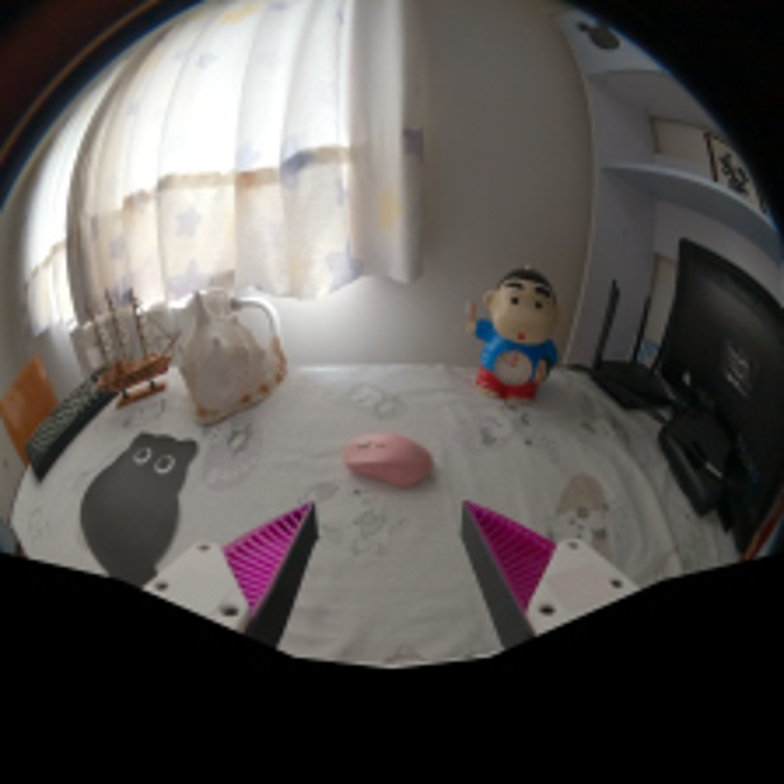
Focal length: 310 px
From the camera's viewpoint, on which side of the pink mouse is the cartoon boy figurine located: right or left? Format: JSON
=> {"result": "right"}
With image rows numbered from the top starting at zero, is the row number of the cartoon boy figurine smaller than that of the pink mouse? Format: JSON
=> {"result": "yes"}
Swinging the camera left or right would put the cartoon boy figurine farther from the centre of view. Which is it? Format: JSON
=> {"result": "left"}
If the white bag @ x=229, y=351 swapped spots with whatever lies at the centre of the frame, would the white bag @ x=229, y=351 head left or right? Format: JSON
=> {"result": "right"}
